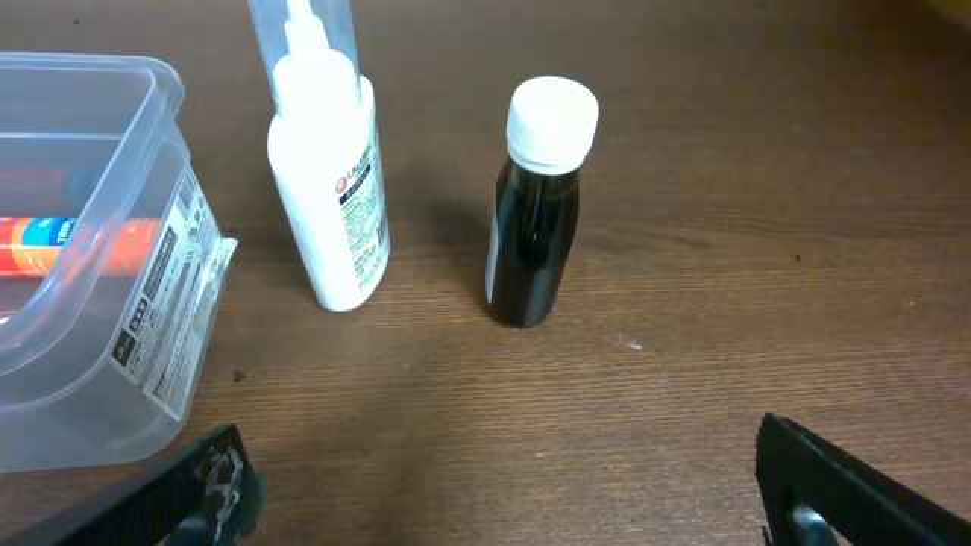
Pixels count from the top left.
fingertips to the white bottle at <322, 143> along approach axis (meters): 0.098
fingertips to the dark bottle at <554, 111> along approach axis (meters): 0.099
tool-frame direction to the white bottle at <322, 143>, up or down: up
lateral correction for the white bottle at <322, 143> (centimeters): left 5.5
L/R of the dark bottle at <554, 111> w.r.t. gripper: right
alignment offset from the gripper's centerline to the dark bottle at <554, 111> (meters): right 0.024, up 0.052
